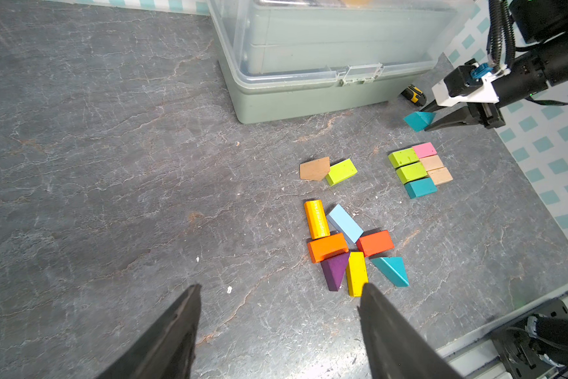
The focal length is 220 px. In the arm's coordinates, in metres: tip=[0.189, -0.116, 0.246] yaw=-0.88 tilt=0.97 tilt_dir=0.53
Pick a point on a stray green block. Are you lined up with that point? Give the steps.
Stray green block: at (343, 170)
Going straight down, the gripper lands at: (242, 299)
Gap right in the image ≈ 0.172 m
Gap up in the image ≈ 0.200 m
Image right, in the arm's axes = (cos(yaw), sin(yaw)) = (cos(-0.88), sin(-0.88)) = (0.637, -0.771)
Image up, in the arm's axes = (-sin(yaw), cos(yaw)) = (0.771, 0.637)
Move = gap right × image right + gap up × image up = 0.172 × (0.637, -0.771) + 0.200 × (0.771, 0.637) = (0.264, -0.005) m
Target = tip + move = (0.189, -0.116) + (0.264, -0.005) = (0.453, -0.121) m
Distance to move = √(0.264² + (-0.005)²) = 0.264 m
Lined up (within 0.02 m)? 0.264 ≥ 0.02, so no
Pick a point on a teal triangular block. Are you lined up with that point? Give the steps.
Teal triangular block: at (391, 266)
Going straight down, the gripper lands at: (242, 299)
Gap right in the image ≈ 0.225 m
Gap up in the image ≈ 0.041 m
Image right, in the arm's axes = (cos(yaw), sin(yaw)) = (cos(-0.88), sin(-0.88)) = (0.637, -0.771)
Image up, in the arm's axes = (-sin(yaw), cos(yaw)) = (0.771, 0.637)
Move = gap right × image right + gap up × image up = 0.225 × (0.637, -0.771) + 0.041 × (0.771, 0.637) = (0.175, -0.147) m
Target = tip + move = (0.189, -0.116) + (0.175, -0.147) = (0.364, -0.263) m
Distance to move = √(0.175² + (-0.147)²) = 0.229 m
Lined up (within 0.02 m)? 0.229 ≥ 0.02, so no
